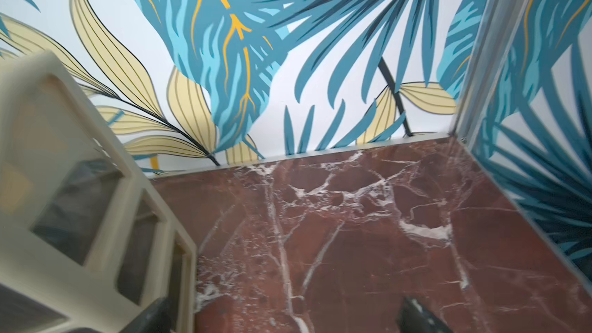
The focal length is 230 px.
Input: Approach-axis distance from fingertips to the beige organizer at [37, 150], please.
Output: 9.0 cm
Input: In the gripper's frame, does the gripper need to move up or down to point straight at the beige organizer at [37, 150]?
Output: up
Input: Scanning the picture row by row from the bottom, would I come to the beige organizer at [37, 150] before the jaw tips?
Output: no
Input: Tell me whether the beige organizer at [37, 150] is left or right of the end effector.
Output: left
